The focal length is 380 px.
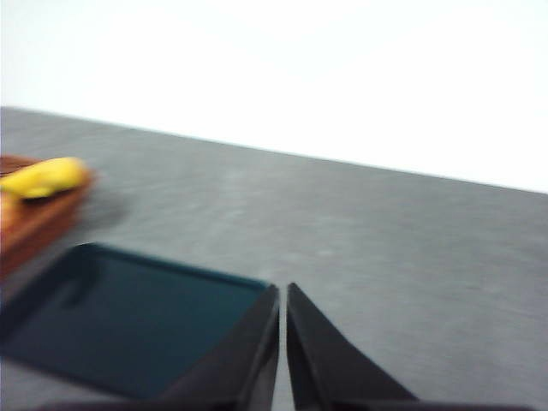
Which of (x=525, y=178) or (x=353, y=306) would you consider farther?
(x=525, y=178)

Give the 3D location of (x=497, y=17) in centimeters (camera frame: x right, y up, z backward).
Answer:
(30.9, 26.7, -55.3)

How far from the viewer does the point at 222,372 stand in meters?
0.075

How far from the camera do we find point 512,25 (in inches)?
21.73

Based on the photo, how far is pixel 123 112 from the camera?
80.0 cm

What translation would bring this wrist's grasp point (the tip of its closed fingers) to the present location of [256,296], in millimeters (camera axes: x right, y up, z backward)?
(-29, -76, -318)

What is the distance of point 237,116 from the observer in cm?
73.8

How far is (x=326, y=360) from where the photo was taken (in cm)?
7.8

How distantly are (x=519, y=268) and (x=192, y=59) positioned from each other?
619mm

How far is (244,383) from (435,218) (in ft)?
1.885

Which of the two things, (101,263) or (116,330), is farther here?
(101,263)

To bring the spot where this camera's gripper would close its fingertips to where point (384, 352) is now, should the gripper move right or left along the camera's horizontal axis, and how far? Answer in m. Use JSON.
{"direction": "right", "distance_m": 0.104}

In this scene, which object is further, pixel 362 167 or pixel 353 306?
pixel 362 167

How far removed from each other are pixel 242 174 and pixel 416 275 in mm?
336

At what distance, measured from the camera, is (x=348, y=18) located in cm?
60.4

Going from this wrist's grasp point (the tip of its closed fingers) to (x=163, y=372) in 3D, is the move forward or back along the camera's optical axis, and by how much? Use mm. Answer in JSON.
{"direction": "forward", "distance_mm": 235}

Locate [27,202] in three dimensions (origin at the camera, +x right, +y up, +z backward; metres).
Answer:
(-0.317, 0.002, -0.487)

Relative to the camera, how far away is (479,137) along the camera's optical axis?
0.644 meters

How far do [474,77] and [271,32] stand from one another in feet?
1.087

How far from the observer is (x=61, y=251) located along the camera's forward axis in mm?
493

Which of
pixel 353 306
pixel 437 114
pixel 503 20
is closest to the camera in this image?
pixel 353 306

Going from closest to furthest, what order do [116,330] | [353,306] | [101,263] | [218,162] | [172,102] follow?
[116,330], [353,306], [101,263], [218,162], [172,102]

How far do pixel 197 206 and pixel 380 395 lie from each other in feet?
1.781

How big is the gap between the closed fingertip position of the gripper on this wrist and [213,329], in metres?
0.304

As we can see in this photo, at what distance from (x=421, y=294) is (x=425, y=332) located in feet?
0.189

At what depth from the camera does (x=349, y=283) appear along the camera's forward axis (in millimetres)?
470

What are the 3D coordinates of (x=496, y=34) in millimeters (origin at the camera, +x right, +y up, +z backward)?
(313, 247, -564)
